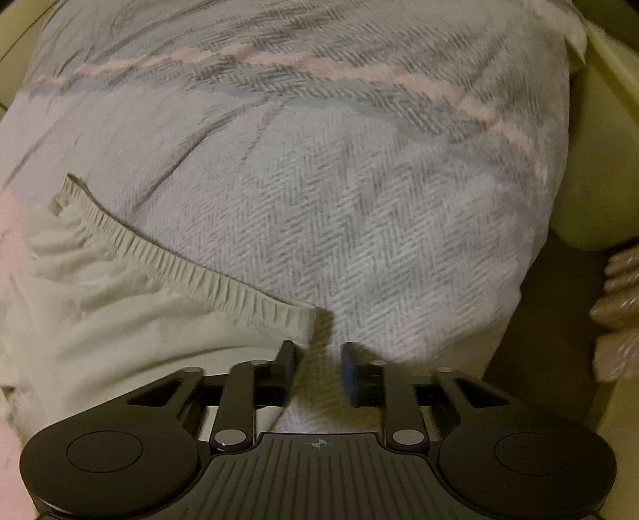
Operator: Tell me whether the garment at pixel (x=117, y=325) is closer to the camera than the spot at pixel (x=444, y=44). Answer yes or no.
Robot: Yes.
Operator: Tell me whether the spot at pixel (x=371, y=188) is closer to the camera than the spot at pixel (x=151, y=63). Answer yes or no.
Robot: Yes.
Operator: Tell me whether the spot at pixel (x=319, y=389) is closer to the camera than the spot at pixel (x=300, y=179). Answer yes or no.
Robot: Yes.
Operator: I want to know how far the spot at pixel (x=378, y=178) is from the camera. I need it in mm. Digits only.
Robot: 185
